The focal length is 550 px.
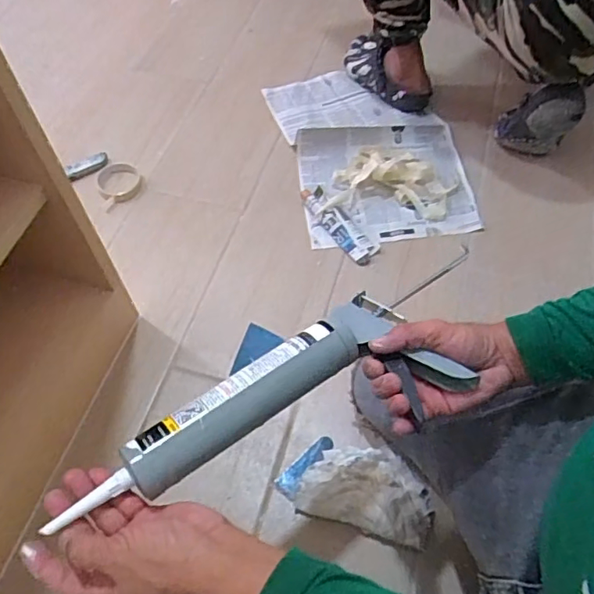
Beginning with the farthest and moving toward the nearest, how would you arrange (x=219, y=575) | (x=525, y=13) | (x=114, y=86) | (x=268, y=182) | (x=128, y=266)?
(x=114, y=86) → (x=268, y=182) → (x=128, y=266) → (x=525, y=13) → (x=219, y=575)

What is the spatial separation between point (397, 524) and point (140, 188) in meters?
0.730

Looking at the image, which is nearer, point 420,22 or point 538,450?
point 538,450

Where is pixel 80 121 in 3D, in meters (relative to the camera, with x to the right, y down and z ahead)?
(-0.438, -0.354, 1.117)

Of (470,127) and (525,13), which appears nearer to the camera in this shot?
(525,13)

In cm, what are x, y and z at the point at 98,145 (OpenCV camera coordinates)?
(-39.6, -30.1, 110.1)

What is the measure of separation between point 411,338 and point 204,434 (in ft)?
0.679

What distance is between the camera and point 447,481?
60.2 cm

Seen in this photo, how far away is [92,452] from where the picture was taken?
0.740m

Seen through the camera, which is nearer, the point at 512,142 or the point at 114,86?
the point at 512,142

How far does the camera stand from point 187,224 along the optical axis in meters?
0.984

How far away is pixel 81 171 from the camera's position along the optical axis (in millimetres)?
1047

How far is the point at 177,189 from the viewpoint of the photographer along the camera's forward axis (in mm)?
1036

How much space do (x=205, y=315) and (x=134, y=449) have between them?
44.6 centimetres

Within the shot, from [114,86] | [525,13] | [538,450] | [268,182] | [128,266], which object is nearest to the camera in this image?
[538,450]

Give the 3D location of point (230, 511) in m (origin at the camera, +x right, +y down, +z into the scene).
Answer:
(-0.085, 0.275, 0.710)

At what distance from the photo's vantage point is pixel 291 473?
2.429 feet

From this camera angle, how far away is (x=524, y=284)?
35.19 inches

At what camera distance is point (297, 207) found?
3.311 ft

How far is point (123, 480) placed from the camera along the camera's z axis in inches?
17.63

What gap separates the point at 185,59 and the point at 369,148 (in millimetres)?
487

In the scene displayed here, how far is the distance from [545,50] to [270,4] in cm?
76.0

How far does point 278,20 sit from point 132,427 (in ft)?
3.339
